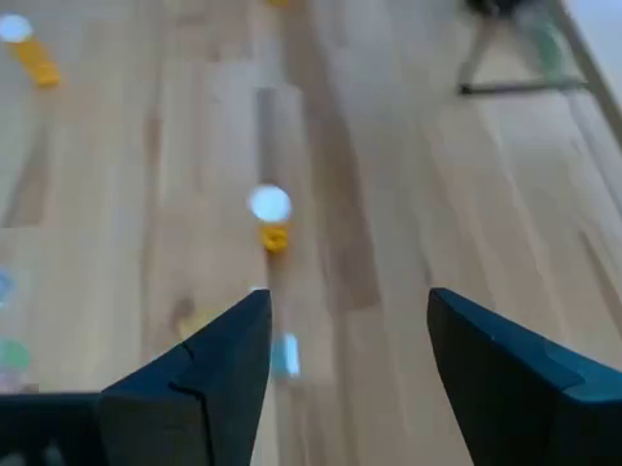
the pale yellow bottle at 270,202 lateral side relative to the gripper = Left
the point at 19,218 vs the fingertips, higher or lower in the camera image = Higher
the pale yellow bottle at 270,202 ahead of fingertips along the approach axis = 7in
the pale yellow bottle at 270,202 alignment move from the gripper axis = Left 2in, down 1in
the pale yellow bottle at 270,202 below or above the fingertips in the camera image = Above
